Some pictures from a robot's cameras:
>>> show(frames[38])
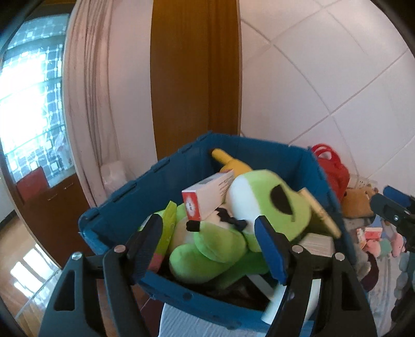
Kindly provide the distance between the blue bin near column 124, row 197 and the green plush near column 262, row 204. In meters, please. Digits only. 0.234
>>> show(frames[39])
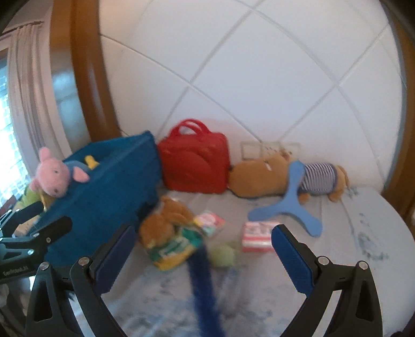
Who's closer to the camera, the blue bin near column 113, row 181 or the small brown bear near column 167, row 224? blue bin
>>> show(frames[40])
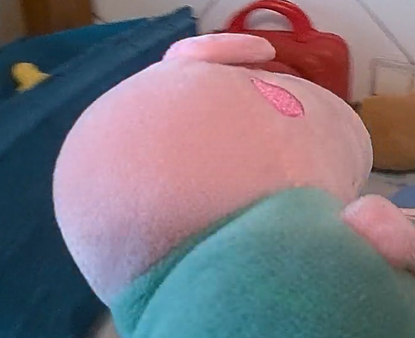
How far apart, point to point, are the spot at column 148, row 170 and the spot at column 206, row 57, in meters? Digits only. 0.051
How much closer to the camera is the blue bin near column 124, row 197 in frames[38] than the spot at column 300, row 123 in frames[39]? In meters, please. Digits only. 0.287
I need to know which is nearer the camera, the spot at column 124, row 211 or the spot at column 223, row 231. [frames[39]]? spot at column 124, row 211
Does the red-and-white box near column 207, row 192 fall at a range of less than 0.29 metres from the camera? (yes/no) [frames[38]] yes
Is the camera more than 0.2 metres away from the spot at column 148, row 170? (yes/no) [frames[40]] no
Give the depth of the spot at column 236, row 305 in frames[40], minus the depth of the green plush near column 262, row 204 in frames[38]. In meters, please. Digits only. -0.096
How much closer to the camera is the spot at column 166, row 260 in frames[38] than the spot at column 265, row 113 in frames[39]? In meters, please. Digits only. 0.403
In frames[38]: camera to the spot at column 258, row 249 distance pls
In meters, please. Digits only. 0.167
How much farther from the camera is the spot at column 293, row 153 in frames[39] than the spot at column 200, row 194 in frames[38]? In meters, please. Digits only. 0.424
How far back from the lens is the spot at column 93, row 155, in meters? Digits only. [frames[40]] 0.098
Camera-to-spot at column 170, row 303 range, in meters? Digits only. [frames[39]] 0.300
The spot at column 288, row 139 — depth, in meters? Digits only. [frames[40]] 0.104
